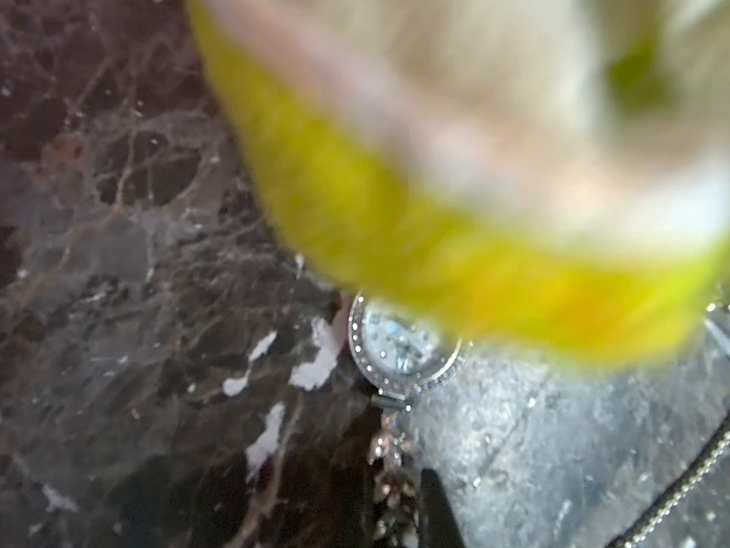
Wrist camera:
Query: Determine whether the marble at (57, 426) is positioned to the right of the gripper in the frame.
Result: no
